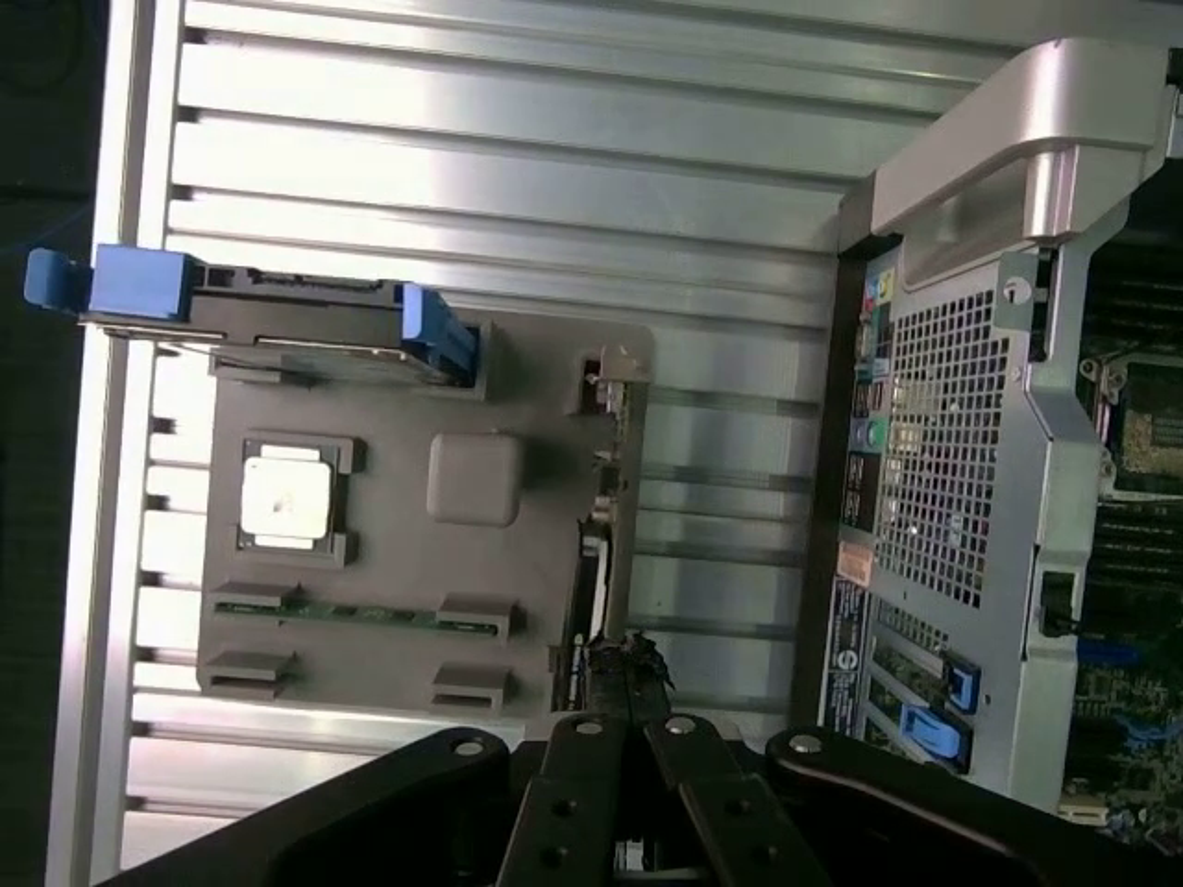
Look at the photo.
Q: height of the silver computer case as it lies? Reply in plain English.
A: The silver computer case rises 16.8 cm from the table.
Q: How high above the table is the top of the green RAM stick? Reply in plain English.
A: Measured up from the table, the highest point of the green RAM stick is at 3.1 cm.
